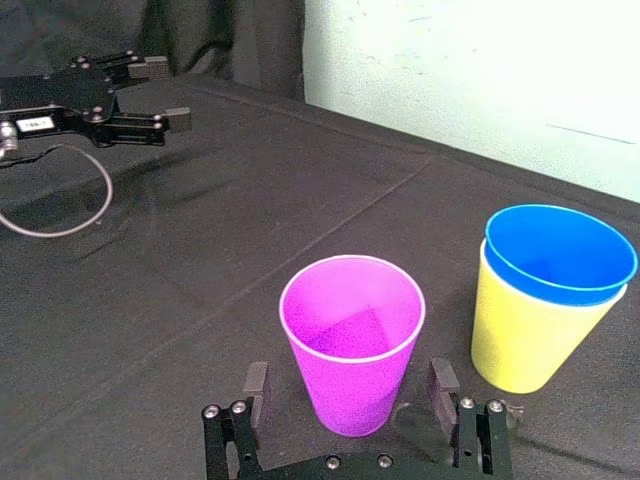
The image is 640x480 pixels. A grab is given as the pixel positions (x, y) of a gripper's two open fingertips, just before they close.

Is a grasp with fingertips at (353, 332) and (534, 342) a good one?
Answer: No

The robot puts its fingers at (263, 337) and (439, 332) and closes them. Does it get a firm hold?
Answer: Yes

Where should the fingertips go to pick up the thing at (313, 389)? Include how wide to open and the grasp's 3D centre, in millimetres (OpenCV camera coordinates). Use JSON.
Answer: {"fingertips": [[264, 339], [440, 341]], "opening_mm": 86, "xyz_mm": [13, 46, 192]}

